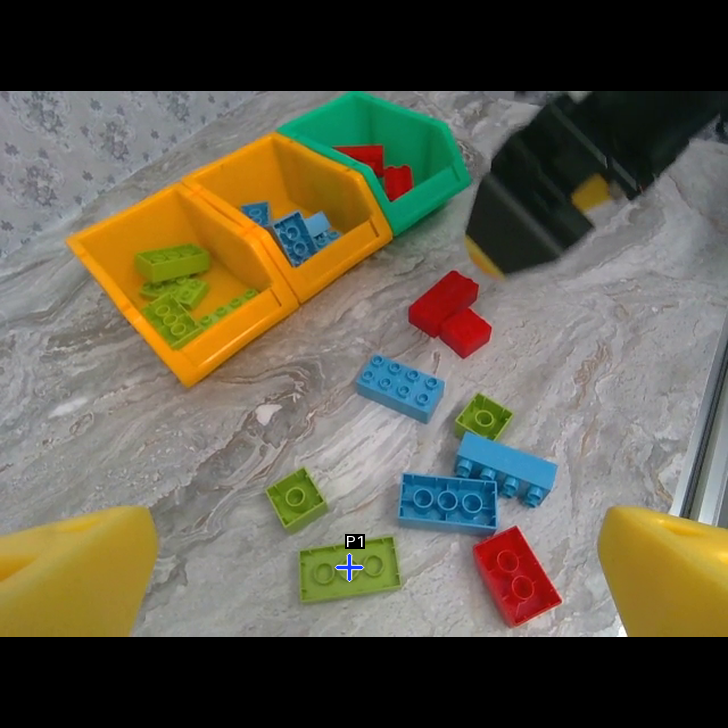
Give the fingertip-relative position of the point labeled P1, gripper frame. 1.6 cm to the left, 17.2 cm down, 13.6 cm forward
